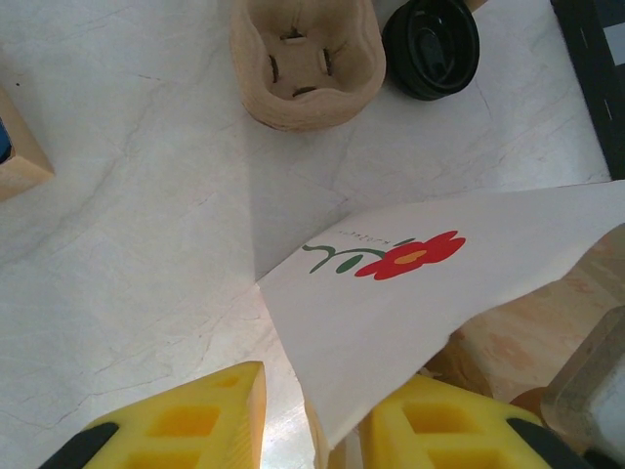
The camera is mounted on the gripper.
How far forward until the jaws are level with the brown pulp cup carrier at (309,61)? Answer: 10.6 inches
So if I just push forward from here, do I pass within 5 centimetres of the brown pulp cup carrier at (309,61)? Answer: no
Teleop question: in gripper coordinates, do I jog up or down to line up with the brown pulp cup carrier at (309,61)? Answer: up
